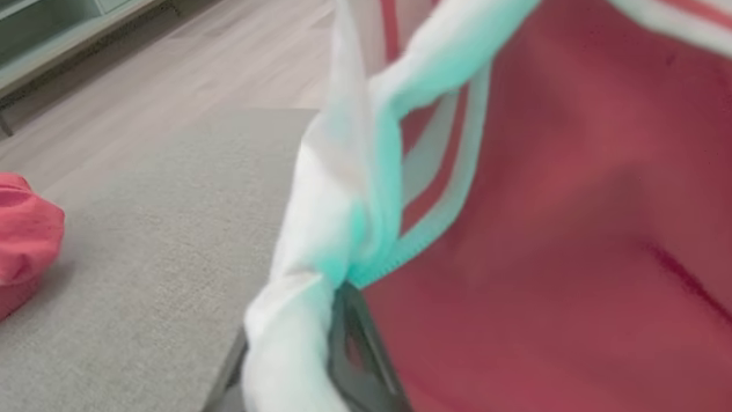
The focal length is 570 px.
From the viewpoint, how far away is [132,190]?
1.314ft

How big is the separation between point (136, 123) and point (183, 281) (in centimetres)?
144.7

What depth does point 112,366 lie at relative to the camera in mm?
238

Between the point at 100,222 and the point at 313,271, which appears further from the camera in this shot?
the point at 100,222

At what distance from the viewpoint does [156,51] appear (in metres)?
2.141

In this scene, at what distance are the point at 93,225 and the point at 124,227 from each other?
35 millimetres

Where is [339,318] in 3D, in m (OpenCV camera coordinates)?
(-0.004, 0.018, 0.087)

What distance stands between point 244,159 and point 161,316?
15.7 cm

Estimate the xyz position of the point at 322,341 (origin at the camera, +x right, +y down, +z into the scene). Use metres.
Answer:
(-0.006, 0.019, 0.079)

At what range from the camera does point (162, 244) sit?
0.313m

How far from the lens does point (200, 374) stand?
22.0 cm

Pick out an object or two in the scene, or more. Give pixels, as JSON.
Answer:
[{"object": "red cloth", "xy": [660, 257]}]

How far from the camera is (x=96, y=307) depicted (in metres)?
0.279

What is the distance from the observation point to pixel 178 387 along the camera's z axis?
218mm

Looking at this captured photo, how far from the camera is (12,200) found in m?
0.304

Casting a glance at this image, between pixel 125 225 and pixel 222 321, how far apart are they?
14.5cm
